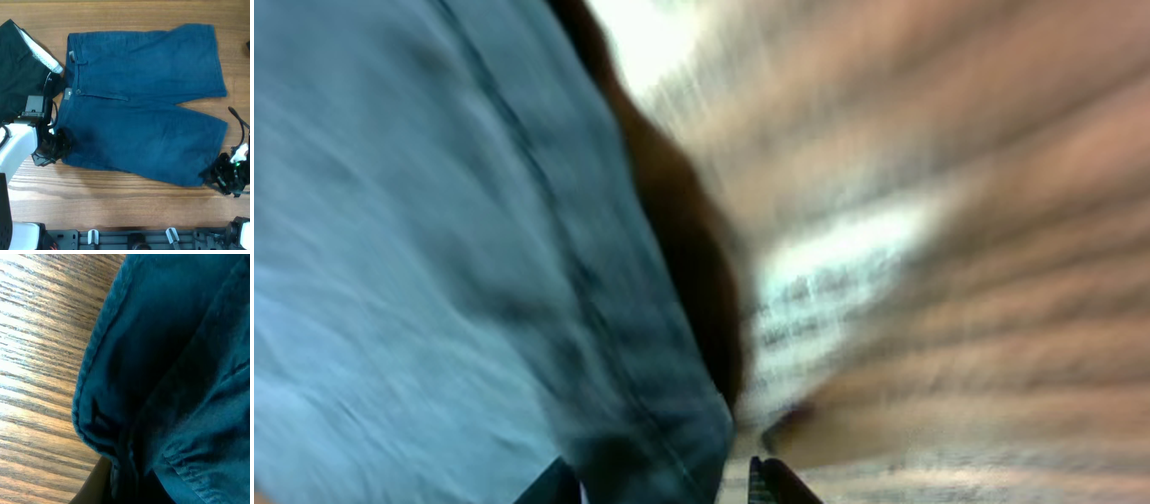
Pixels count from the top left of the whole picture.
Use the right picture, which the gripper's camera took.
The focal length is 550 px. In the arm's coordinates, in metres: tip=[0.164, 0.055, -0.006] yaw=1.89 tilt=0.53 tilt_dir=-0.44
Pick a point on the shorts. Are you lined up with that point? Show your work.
Shorts: pixel (360, 231)
Where the gripper would land: (681, 472)
Error right in the picture: about -0.063 m
Error up in the picture: about 0.029 m
Picture right, in the arm's axes = (cos(yaw), sin(yaw)) = (cos(1.89), sin(1.89)) = (-0.314, 0.949)
Picture up, in the arm's axes = (-sin(yaw), cos(yaw)) = (-0.949, -0.314)
Move = error right * picture right + error up * picture up = -0.063 * (-0.314, 0.949) + 0.029 * (-0.949, -0.314) = (-0.008, -0.069) m
New position = tip + move = (0.164, 0.055) + (-0.008, -0.069) = (0.156, -0.014) m
Distance to move = sqrt((-0.008)^2 + (-0.069)^2) = 0.069 m
Lined up (within 0.02 m)? 0.069 >= 0.02, so no
